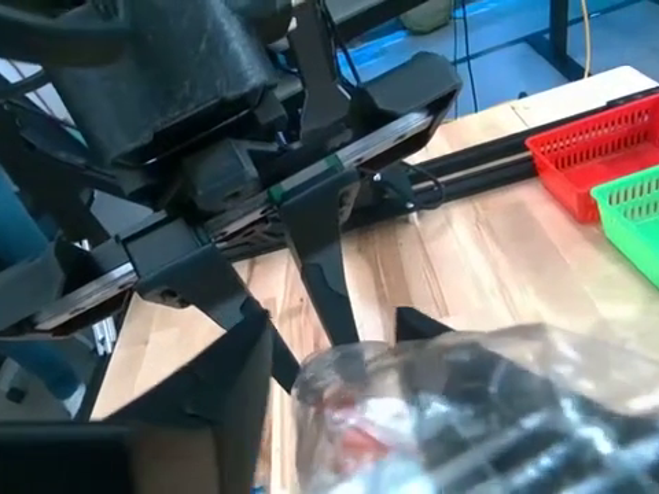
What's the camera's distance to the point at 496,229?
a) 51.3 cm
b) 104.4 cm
a
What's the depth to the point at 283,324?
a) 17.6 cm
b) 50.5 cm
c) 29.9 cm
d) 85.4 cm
b
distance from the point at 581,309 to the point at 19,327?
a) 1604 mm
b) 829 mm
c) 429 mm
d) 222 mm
c
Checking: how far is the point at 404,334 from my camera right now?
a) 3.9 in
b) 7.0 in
a
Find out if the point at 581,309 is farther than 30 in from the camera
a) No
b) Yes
a
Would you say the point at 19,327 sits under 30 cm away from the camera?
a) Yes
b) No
a
